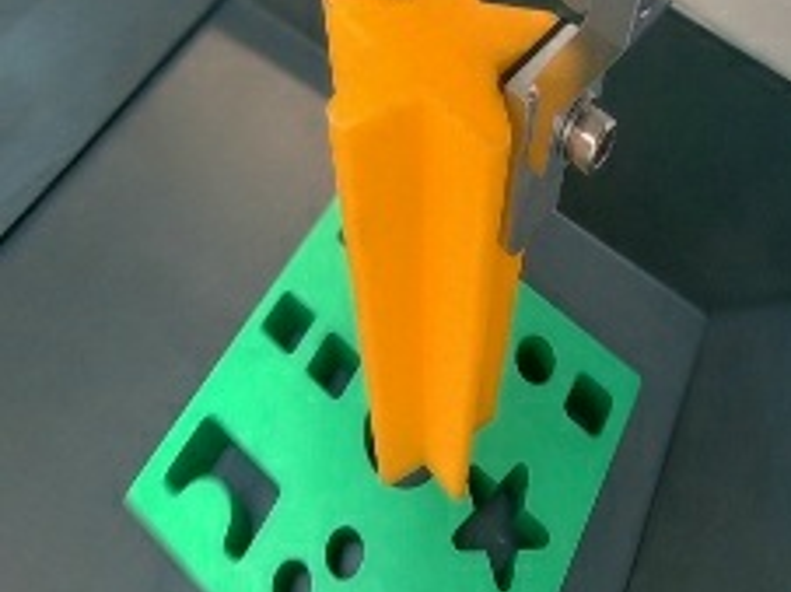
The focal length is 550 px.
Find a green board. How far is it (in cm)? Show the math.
Pixel: (285, 418)
Edges: (221, 358), (553, 591)
Size in pixels = √((553 - 221)² + (591 - 358)²) = 406 px
Actual size ≈ 22.8 cm
Depth = focal length × actual size / size in pixels = 550 × 22.8 / 406 = 30.9 cm
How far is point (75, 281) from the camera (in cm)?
41.7
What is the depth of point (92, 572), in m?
0.346
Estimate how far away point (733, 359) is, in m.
0.393
